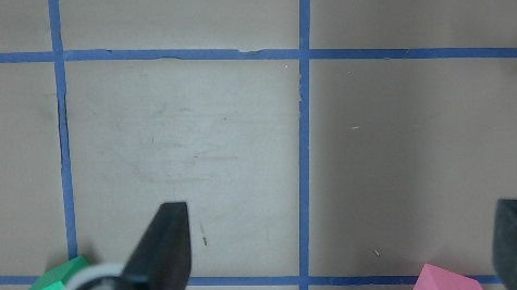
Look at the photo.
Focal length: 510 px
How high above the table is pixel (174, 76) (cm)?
around 0.0 cm

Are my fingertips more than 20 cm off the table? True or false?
true

